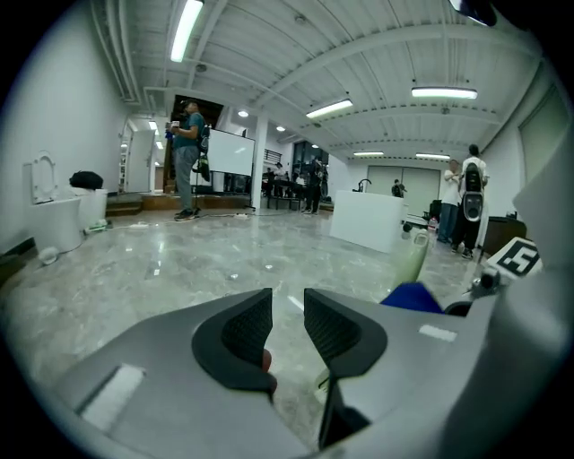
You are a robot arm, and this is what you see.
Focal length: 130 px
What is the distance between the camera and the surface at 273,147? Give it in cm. 825.4
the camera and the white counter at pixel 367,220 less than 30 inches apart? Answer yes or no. no
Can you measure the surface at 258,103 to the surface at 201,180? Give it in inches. 99.0
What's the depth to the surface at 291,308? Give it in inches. 19.0
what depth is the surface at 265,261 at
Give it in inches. 33.3
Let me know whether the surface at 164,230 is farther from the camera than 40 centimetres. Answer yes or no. yes
